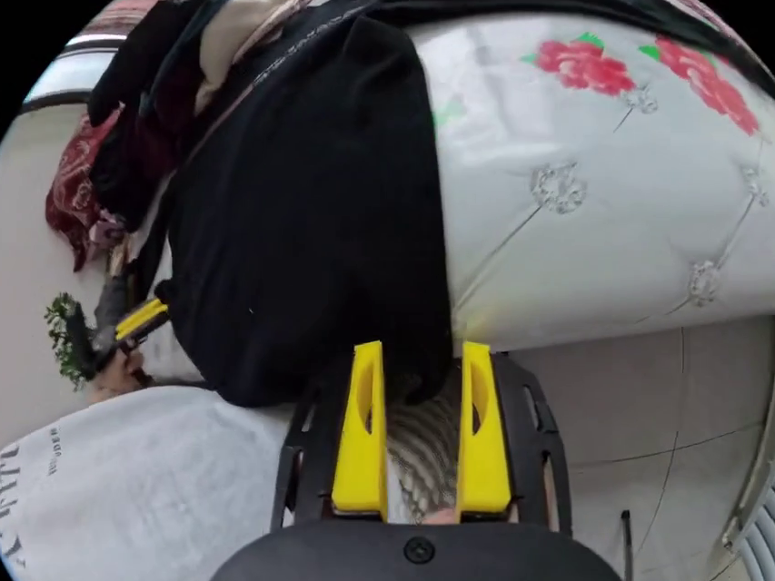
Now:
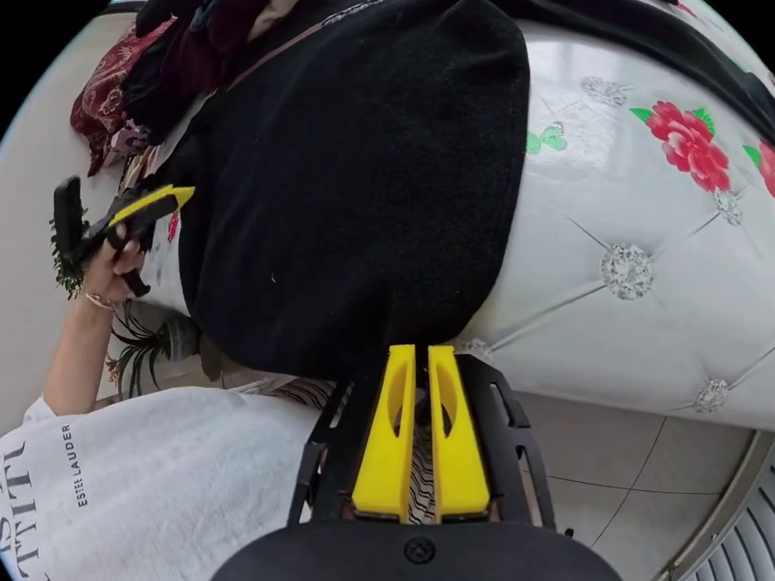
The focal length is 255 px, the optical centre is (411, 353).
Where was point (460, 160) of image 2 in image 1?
[383, 155]
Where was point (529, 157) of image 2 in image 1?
[439, 131]
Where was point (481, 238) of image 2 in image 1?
[416, 208]
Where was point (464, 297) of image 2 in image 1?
[416, 263]
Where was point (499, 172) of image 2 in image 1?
[416, 152]
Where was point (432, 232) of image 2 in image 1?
[374, 219]
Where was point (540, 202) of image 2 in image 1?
[459, 163]
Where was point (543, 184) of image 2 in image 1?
[458, 148]
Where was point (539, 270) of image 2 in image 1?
[475, 217]
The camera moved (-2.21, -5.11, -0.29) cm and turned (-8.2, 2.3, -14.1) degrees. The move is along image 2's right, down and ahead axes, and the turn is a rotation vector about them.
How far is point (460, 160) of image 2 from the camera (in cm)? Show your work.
Match in image 1: (383, 155)
Lens distortion: too large to triangulate
Depth by eye ≈ 15.7 cm
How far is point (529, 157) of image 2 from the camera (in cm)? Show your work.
Match in image 1: (439, 131)
Lens distortion: too large to triangulate
Depth by eye ≈ 14.4 cm
